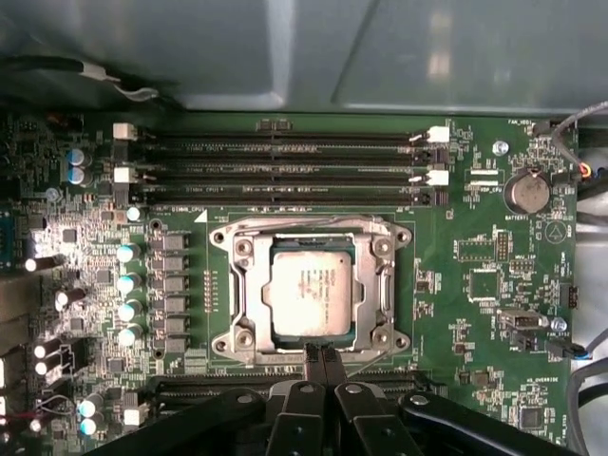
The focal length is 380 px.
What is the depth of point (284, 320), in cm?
19.1
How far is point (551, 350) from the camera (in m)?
0.203
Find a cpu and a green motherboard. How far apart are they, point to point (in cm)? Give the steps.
Cpu: pixel (311, 292), depth ≈ 19.0 cm
Green motherboard: pixel (484, 286), depth ≈ 20.3 cm
Offset across the image ≈ 9.5 cm
Depth offset = 20.3 - 19.0 = 1.3 cm
Total distance = sqrt(offset across the image^2 + depth offset^2) = sqrt(9.5^2 + 1.3^2) = 9.6 cm
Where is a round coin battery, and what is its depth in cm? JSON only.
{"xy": [527, 190], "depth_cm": 19.5}
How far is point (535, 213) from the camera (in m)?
0.203
